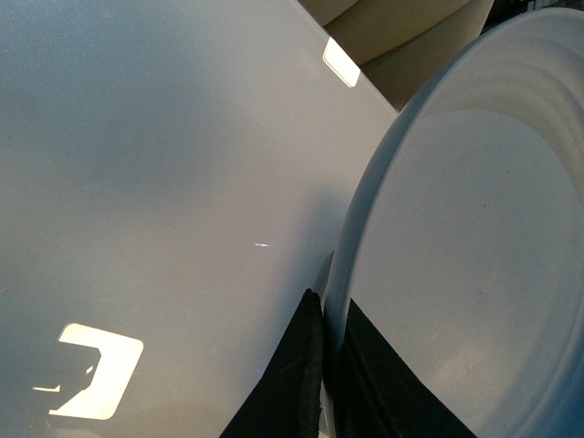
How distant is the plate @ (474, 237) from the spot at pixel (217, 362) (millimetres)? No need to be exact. 328
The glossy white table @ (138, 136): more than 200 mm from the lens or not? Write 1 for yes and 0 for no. 1
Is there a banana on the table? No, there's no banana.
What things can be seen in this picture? A pale plate held by dark gripper fingers, a smooth light-coloured tabletop, and something brownish behind it.
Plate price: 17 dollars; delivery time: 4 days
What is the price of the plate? The plate costs 17 dollars.
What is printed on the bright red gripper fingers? The gripper fingers are black, not red.
